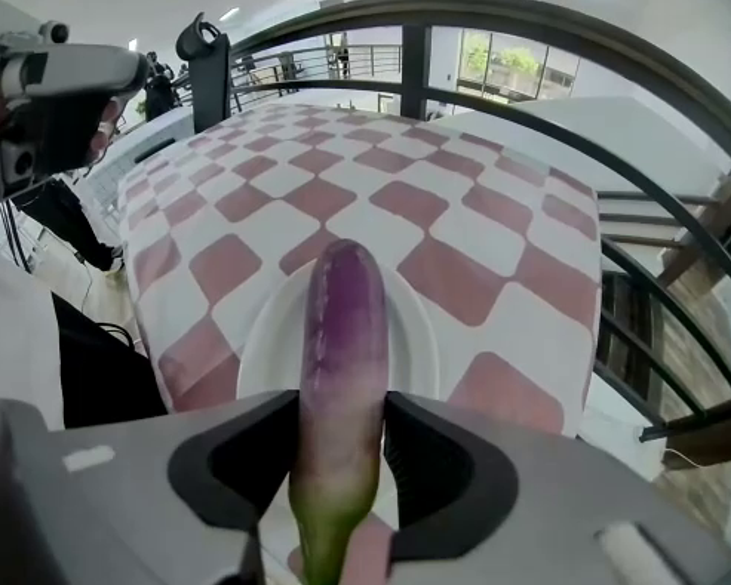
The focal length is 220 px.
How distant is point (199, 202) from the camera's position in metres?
0.280

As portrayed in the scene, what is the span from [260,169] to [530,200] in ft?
1.350

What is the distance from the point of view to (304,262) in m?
0.204

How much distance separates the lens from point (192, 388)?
0.136 metres

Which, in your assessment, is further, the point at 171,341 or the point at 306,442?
the point at 171,341

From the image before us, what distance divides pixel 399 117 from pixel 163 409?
2.093 feet

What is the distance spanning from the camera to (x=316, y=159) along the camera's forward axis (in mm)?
329

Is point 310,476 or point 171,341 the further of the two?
point 171,341

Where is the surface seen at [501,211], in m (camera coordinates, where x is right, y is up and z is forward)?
(0.166, 0.097, 0.243)

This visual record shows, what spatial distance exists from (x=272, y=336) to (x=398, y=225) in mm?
164

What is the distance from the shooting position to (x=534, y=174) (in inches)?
11.75

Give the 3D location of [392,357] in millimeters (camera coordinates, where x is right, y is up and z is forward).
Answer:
(18, -43, 144)

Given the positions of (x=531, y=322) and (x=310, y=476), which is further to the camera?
(x=531, y=322)

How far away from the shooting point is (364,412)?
88mm

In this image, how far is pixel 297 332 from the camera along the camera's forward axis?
0.154m

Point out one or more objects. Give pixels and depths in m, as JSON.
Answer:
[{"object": "red-and-white checked tablecloth", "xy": [461, 233], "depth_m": 0.222}, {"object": "white plate", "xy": [415, 323], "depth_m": 0.159}, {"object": "purple eggplant", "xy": [344, 344], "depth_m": 0.096}]

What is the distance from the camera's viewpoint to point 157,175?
0.376 metres

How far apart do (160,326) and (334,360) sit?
7.66 inches
